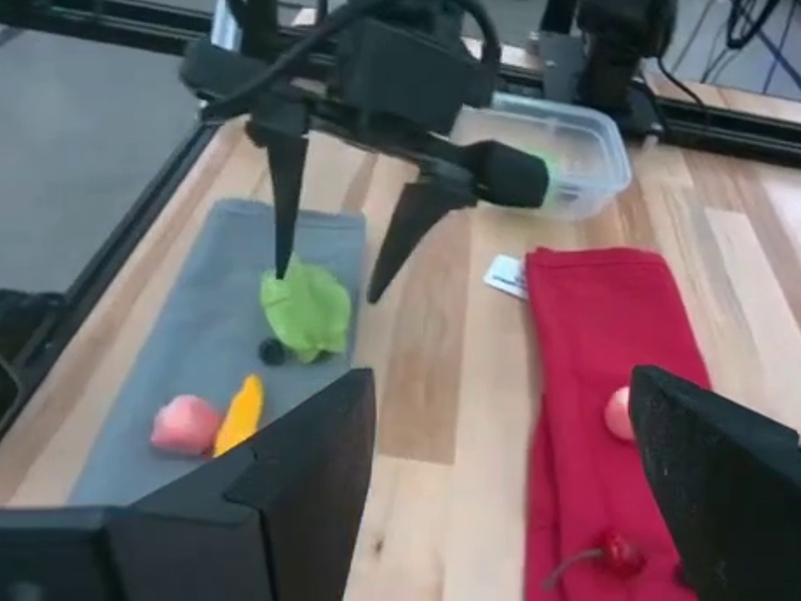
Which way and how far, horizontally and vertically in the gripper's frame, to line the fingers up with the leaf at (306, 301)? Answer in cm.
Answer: 9.6cm to the left and 6.8cm down
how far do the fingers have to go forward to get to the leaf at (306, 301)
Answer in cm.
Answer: 21.4cm
